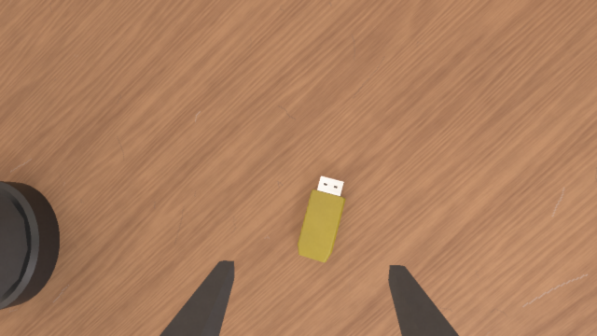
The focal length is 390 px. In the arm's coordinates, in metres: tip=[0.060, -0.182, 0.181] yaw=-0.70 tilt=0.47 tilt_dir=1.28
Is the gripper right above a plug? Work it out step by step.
Plug: pixel (322, 220)
Where the gripper would land: (343, 244)
Offset right in the image ≈ -0.012 m
Offset up in the image ≈ 0.013 m
Image right, in the arm's axes = (cos(yaw), sin(yaw)) = (cos(-0.70), sin(-0.70)) = (0.765, -0.644)
Image up, in the arm's axes = (-sin(yaw), cos(yaw)) = (0.644, 0.765)
Move = offset right × image right + offset up × image up = -0.012 × (0.765, -0.644) + 0.013 × (0.644, 0.765) = (-0.001, 0.018) m
New position = tip + move = (0.060, -0.182) + (-0.001, 0.018) = (0.059, -0.164) m
Distance to move = √((-0.001)² + 0.018²) = 0.018 m
Lined up (within 0.02 m)? 0.018 < 0.02, so yes
